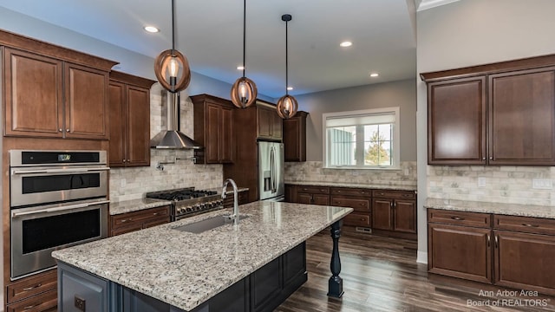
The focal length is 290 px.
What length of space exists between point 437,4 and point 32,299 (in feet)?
17.4

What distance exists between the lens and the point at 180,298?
1.16 m

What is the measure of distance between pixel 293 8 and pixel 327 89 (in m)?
3.58

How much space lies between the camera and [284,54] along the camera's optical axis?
162 inches

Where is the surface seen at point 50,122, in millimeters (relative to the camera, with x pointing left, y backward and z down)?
(2107, -2713, -310)

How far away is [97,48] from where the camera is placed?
365cm

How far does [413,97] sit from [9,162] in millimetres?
5848

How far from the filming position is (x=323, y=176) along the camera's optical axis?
644 cm

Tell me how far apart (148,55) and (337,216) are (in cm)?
346

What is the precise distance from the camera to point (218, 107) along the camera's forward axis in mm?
5102

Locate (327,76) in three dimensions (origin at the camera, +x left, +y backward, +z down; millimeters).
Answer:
(-905, -5301, -1441)

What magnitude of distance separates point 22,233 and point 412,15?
14.7 ft

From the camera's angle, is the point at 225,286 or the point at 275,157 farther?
the point at 275,157

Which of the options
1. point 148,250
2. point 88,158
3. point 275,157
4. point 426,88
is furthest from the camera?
point 275,157

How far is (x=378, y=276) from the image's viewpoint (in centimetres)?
344

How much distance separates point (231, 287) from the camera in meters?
2.11

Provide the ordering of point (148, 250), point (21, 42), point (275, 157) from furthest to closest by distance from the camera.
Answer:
point (275, 157), point (21, 42), point (148, 250)

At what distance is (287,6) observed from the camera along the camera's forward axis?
2.86 meters

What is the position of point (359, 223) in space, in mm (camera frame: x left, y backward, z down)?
(-1533, -5461, 1257)

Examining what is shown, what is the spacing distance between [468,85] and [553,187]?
141cm

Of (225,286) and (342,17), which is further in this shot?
(342,17)

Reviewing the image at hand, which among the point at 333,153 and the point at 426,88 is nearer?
the point at 426,88

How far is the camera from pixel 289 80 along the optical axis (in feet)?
18.2
